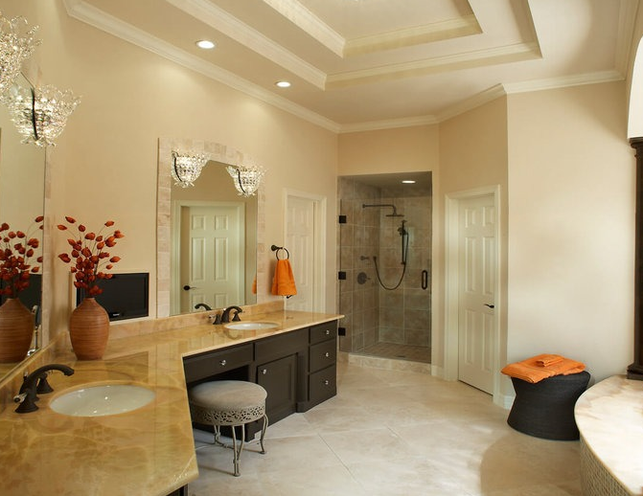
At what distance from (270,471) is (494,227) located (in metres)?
2.84

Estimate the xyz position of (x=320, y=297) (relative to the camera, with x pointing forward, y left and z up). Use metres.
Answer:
(5.17, 0.01, -0.55)

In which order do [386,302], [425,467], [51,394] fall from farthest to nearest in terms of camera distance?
1. [386,302]
2. [425,467]
3. [51,394]

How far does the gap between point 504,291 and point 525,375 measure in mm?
915

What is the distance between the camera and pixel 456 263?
483 centimetres

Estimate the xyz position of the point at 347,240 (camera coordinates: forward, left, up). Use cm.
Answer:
(568, -31, 9)

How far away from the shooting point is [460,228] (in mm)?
4816

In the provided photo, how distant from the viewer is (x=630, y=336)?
3710 millimetres

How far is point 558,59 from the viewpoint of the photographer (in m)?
3.57

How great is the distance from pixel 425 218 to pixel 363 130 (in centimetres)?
182

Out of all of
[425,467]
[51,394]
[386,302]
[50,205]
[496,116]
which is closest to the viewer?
[51,394]

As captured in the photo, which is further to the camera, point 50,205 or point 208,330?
point 208,330

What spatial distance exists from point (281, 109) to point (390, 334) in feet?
12.2

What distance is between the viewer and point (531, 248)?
158 inches

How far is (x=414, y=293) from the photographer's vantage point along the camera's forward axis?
6670 mm

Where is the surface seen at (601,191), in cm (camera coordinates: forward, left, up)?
(381, -224, 45)

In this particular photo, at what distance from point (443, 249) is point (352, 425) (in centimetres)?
219

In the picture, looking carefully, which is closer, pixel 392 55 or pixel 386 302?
pixel 392 55

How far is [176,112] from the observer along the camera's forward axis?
3365 mm

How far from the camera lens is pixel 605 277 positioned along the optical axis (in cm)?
378

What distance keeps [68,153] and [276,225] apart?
80.8 inches

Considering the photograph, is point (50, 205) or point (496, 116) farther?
point (496, 116)

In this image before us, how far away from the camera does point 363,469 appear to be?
285 centimetres
